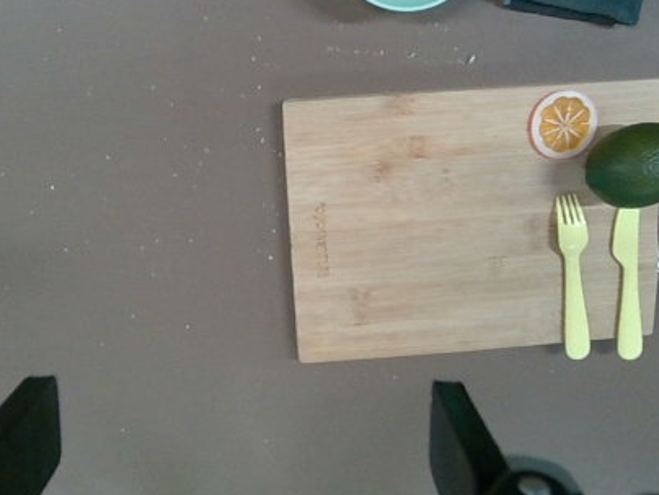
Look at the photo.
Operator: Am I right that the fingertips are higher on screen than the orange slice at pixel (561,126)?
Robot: no
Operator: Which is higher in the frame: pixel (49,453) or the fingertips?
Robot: the fingertips
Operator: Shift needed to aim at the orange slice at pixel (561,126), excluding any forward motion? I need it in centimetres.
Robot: right 23.7cm; up 5.0cm
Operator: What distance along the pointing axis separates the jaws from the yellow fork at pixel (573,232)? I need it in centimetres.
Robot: roughly 36.7cm
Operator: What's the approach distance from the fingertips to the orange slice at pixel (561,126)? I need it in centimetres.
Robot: roughly 36.3cm
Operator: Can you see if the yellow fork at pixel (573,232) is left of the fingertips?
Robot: no
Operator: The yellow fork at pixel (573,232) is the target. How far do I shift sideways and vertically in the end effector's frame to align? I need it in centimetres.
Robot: right 25.3cm; down 4.0cm
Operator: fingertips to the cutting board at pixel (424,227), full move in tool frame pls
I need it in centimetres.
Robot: right 12.7cm; down 3.7cm; forward 37.3cm
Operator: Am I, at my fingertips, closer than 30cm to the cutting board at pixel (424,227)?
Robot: no
